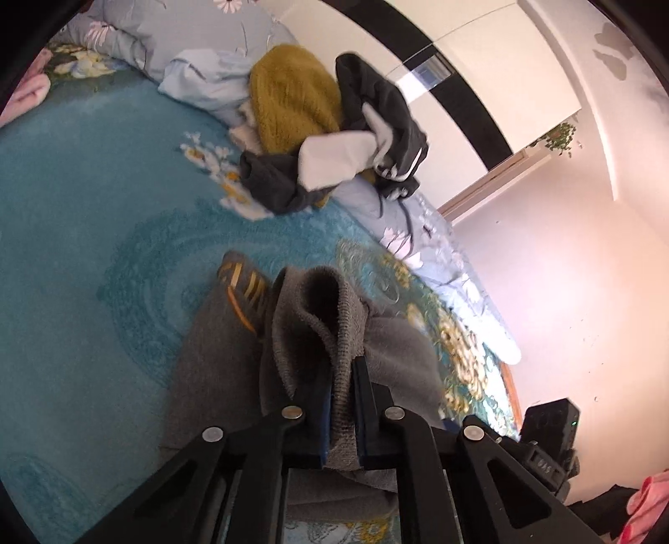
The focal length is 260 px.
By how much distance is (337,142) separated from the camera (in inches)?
15.14

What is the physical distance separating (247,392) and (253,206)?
24.8 centimetres

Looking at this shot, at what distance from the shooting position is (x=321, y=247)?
0.37 metres

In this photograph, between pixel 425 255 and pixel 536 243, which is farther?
pixel 536 243

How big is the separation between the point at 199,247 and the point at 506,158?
2.15m

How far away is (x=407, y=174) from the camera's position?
486 mm

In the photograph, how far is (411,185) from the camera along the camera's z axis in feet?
1.82

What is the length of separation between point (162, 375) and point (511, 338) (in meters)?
1.08

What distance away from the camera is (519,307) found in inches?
83.66

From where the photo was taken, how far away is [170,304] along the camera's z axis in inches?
6.60

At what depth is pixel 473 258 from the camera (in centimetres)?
275.4

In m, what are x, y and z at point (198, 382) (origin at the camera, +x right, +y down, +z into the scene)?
(-0.081, 0.051, 0.127)

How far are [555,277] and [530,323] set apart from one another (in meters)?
0.57

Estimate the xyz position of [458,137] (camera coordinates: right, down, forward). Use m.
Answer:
(0.862, -1.119, 1.438)

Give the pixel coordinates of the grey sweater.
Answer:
(301, 335)

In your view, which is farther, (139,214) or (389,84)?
(389,84)

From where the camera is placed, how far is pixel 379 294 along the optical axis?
0.42 meters

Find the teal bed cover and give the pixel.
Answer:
(83, 251)

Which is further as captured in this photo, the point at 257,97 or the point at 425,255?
the point at 425,255
